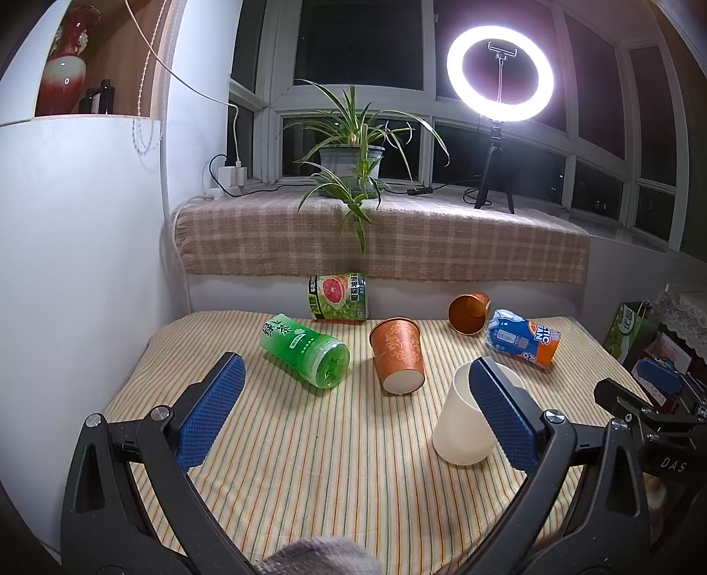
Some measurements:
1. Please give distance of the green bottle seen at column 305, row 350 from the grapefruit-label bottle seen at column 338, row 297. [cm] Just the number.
14.4
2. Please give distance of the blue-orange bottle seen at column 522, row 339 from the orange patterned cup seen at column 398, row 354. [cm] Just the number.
20.5
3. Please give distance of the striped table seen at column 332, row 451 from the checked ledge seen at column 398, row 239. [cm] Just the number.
35.0
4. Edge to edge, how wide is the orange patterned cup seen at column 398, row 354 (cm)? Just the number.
6.0
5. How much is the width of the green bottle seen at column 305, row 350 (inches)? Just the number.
2.2
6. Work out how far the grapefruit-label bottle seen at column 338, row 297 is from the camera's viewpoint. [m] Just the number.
0.436
